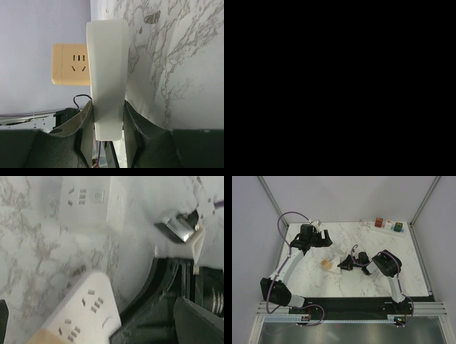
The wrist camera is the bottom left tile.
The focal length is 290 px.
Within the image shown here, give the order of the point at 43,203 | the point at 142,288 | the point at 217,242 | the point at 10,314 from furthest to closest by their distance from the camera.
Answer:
the point at 217,242 > the point at 142,288 > the point at 43,203 > the point at 10,314

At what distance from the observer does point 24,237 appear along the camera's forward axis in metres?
0.346

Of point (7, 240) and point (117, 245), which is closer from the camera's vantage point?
point (7, 240)

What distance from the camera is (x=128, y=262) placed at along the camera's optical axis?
402 mm

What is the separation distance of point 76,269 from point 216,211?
0.804 feet

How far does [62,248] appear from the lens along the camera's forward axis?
365 mm

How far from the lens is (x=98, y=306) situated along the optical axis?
325 mm

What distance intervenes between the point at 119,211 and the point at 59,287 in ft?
0.391

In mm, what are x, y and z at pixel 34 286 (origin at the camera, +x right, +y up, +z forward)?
(-95, -32, 348)

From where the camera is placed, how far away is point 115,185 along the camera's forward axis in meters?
0.318

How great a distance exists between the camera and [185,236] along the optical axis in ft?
1.122

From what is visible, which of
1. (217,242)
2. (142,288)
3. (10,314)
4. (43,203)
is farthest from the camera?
(217,242)

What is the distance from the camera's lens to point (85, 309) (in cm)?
32.1

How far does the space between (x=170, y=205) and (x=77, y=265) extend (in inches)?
6.62

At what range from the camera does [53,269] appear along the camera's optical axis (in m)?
0.359

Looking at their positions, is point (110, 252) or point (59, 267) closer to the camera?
point (59, 267)

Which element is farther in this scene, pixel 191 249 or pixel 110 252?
pixel 110 252

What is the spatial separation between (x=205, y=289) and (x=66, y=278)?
0.167 metres

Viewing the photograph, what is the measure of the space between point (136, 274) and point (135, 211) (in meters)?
0.089

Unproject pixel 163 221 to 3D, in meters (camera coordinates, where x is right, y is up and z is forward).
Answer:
(0.060, 0.045, 0.346)

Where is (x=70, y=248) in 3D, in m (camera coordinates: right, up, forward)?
(-0.054, 0.015, 0.369)

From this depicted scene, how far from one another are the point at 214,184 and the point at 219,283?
19.4cm

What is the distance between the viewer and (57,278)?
36.1 cm
